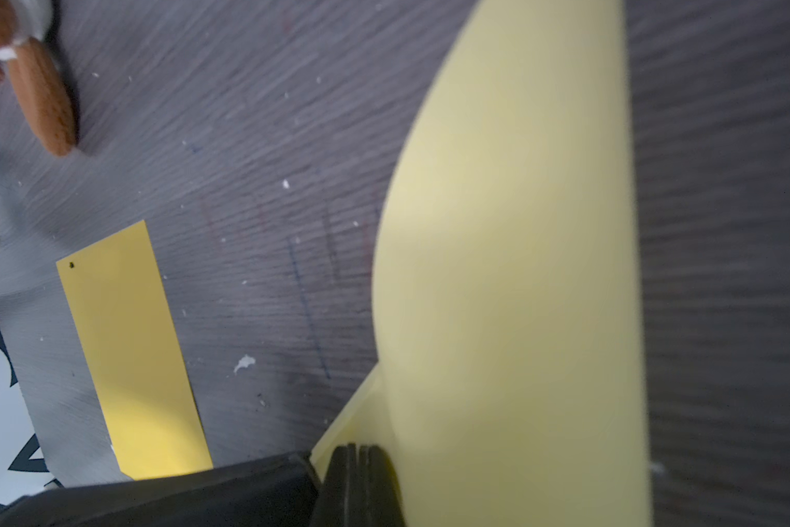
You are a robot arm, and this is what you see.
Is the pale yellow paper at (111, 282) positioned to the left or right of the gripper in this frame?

left

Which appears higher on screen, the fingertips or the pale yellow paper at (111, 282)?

the pale yellow paper at (111, 282)

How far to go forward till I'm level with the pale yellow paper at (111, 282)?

about 9.5 centimeters

